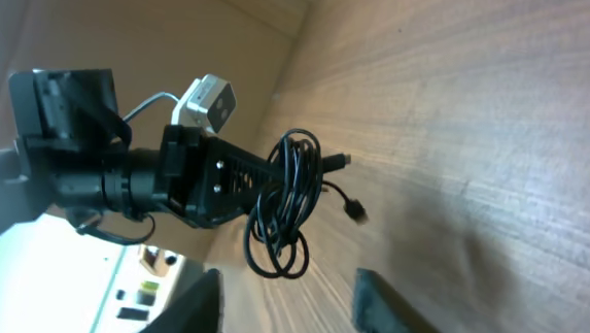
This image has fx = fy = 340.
**Please verify whether the lens is less than 20 in from the spot at pixel (x=1, y=188).**
yes

**From the camera, how far is the spot at pixel (x=191, y=314)?**
2.6 in

**What's the distance to the spot at pixel (x=90, y=36) from the camera position?**
30.7 in

